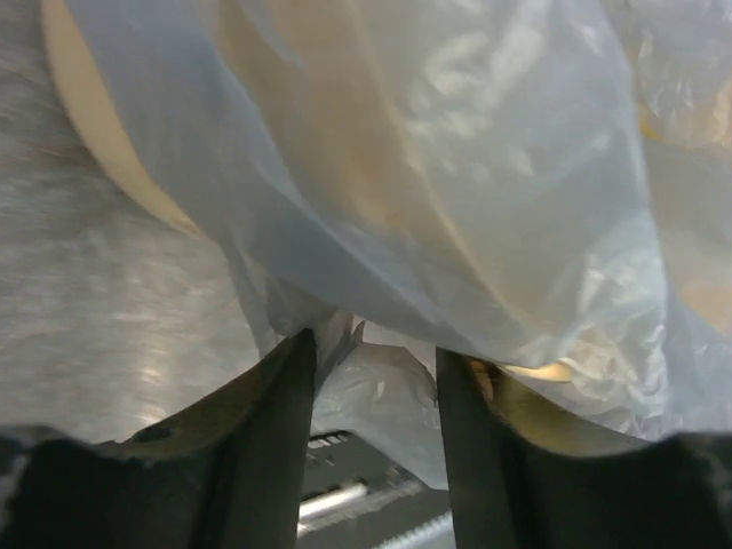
Of the spot at (271,468) and the spot at (365,522), the one with the larger depth is the spot at (365,522).
From the viewpoint of this photo, the spot at (104,203) is 261 millimeters away.
Seen from the camera, the spot at (22,38) lies at a depth of 230 millimeters.
The range from the camera to the spot at (100,181) is 258 millimeters.
The spot at (25,284) sits 245 millimeters from the camera.
The spot at (381,484) appears at a camera distance of 423 millimeters.
The segment joining the spot at (271,468) and the spot at (365,522) has a length of 378 millimeters.
